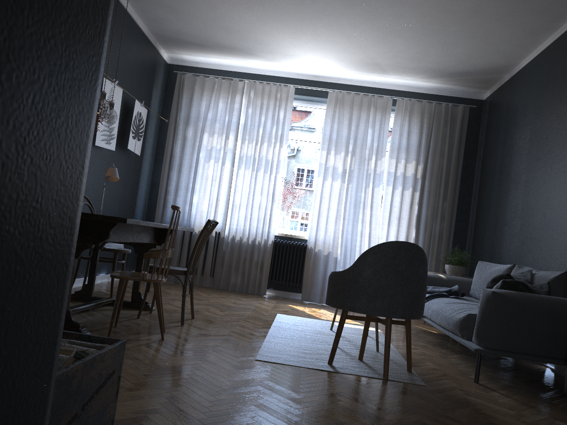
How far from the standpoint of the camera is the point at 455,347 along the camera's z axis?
4.34 metres

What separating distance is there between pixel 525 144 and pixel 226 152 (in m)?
3.53

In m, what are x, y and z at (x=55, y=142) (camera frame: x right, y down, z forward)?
(-0.40, -0.14, 0.87)

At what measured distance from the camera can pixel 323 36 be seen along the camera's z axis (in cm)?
535

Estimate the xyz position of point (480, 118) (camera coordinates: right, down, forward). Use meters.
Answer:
(2.61, -1.34, 6.49)

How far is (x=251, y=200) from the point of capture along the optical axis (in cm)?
639

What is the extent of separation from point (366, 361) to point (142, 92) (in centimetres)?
434

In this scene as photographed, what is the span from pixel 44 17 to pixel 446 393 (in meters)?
2.65

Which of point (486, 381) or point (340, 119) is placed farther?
point (340, 119)

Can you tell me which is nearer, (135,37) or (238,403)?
(238,403)

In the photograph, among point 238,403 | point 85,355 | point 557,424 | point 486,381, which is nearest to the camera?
point 85,355

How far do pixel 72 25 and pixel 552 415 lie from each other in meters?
2.82

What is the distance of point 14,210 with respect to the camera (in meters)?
0.78

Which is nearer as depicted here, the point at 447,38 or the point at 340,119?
the point at 447,38

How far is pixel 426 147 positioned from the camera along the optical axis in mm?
6336

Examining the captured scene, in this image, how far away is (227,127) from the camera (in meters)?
6.47

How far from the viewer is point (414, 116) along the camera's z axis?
6.34m

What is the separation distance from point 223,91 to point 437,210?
126 inches

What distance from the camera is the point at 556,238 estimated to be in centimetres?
411

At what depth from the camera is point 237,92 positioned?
654 cm

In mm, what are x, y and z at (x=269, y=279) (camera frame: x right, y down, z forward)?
(-183, 764, 6374)

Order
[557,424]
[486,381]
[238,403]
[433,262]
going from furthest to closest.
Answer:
[433,262] > [486,381] > [557,424] > [238,403]

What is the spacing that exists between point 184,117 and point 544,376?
16.5 ft
